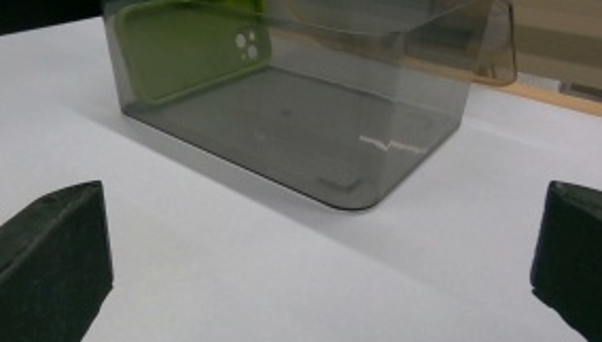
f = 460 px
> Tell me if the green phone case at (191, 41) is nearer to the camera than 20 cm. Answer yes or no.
no
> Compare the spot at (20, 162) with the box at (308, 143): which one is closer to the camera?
The box at (308, 143) is nearer.
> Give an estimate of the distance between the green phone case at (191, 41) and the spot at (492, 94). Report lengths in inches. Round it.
It comes to 11 in.
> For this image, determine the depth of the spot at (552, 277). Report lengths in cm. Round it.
It's about 9 cm away.
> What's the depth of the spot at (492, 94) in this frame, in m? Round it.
0.42 m from the camera.
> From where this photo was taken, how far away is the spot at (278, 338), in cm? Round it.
That's 18 cm.
